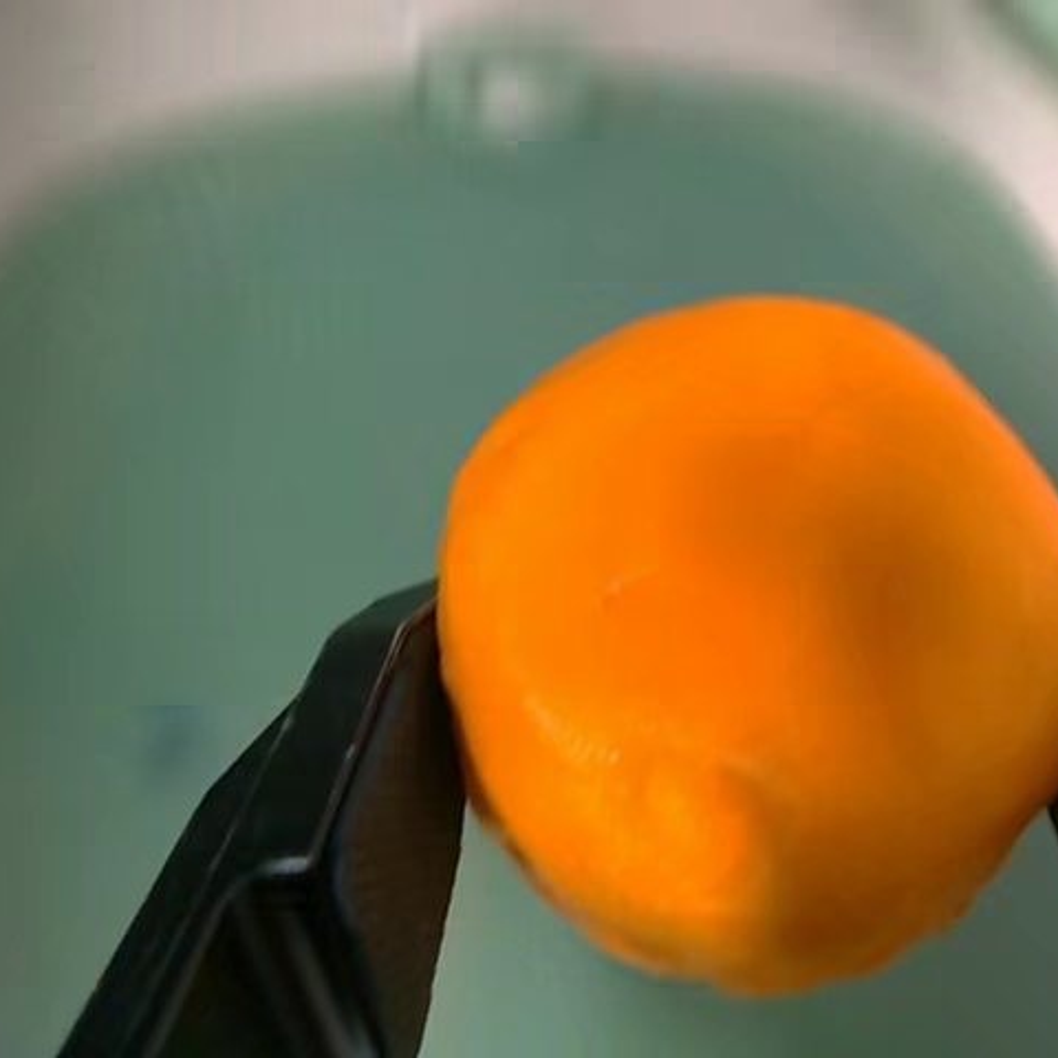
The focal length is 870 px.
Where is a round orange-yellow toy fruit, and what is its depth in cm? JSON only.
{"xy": [768, 640], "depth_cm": 6.6}
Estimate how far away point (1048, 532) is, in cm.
7.4
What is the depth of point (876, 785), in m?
0.063
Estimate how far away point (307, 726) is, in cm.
6.6
